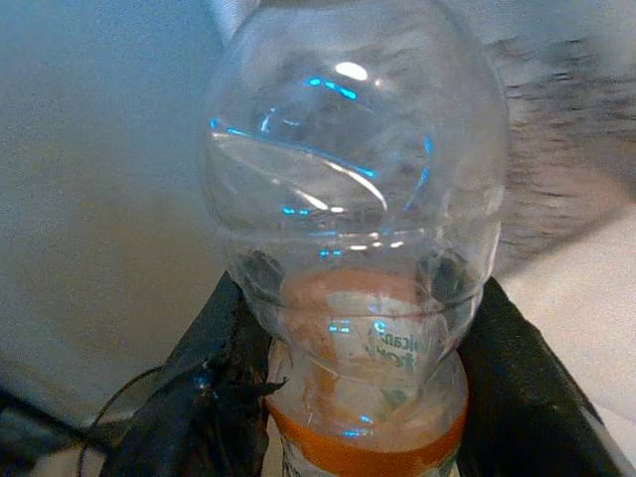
Give me the depth of the surface at column 335, row 459. Reply in plain English. -> The surface at column 335, row 459 appears at a camera distance of 6.3 cm.
Let me know the depth of the surface at column 201, row 367. Reply in plain English. -> The surface at column 201, row 367 sits 6.2 cm from the camera.
Let me know the depth of the surface at column 369, row 457. Reply in plain English. -> From the viewpoint of this photo, the surface at column 369, row 457 is 6.0 cm away.
